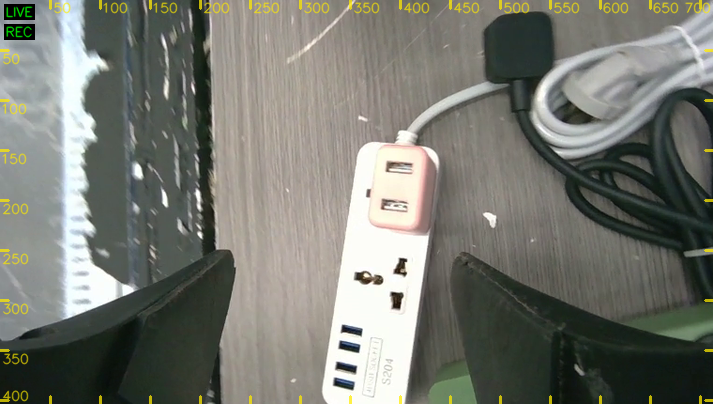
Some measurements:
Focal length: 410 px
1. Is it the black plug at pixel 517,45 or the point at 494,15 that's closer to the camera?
the black plug at pixel 517,45
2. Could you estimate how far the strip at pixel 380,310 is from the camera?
23.1 cm
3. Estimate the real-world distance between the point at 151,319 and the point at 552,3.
28.2 cm
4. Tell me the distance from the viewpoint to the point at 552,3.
25.7 cm
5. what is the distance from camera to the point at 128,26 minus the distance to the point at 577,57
10.7 cm
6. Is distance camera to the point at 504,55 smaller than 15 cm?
no
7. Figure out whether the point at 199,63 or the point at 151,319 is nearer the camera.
the point at 151,319
